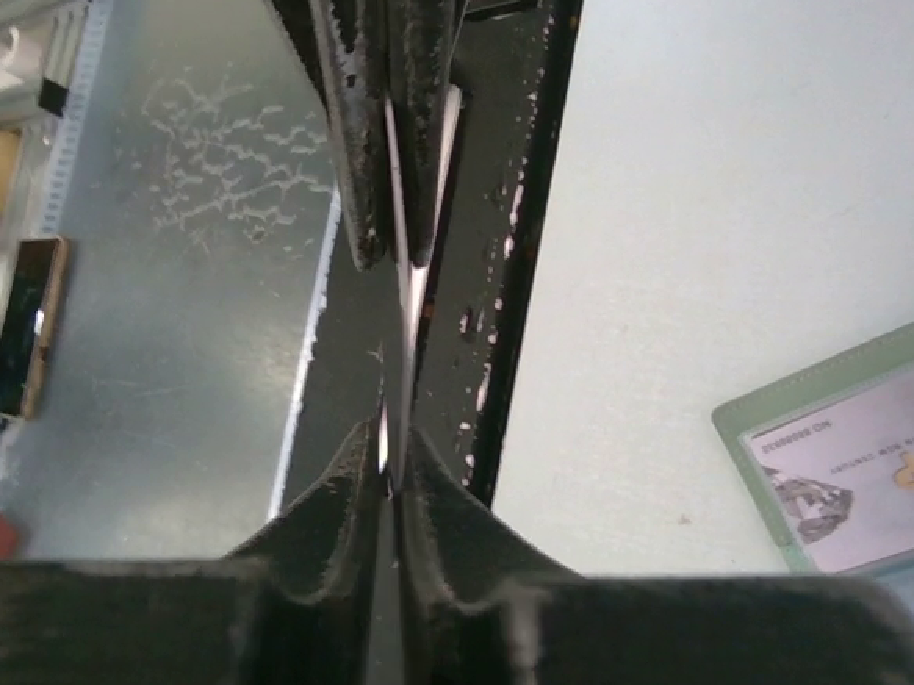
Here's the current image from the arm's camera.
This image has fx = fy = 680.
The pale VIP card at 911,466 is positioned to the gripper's right.
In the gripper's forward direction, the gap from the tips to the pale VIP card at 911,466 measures 3.6 cm.
